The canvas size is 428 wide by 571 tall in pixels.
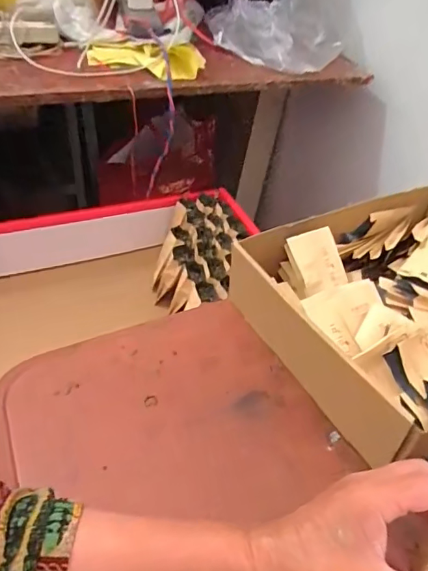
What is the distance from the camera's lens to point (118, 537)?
30.5 cm

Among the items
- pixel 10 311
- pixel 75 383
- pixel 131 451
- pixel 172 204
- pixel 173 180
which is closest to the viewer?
pixel 131 451

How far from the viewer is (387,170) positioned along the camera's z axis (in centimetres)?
107.7

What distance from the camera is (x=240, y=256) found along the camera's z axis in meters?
0.51

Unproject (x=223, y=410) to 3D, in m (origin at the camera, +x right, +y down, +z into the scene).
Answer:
(0.009, 0.120, 0.461)

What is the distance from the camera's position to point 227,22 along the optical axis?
87.3 cm

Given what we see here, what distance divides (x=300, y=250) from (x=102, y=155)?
51.1 centimetres

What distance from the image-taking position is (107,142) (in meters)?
0.88

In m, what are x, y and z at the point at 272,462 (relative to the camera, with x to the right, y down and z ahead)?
(0.052, 0.160, 0.428)

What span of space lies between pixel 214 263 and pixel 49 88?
0.33m

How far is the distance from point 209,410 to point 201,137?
73.7cm

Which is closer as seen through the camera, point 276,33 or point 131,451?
point 131,451

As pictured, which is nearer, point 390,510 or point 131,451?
point 390,510

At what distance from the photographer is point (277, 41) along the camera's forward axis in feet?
2.62

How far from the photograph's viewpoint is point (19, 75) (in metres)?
0.69

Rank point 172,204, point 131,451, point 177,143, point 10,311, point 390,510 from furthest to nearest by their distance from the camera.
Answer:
point 177,143
point 172,204
point 10,311
point 131,451
point 390,510

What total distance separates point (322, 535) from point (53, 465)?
246mm

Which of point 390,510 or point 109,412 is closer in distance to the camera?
point 390,510

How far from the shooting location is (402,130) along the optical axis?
1.00 metres

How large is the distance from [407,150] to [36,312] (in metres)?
0.81

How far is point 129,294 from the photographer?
786 millimetres

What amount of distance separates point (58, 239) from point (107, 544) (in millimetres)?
578

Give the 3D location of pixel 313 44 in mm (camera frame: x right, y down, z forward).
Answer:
(180, -433, 885)
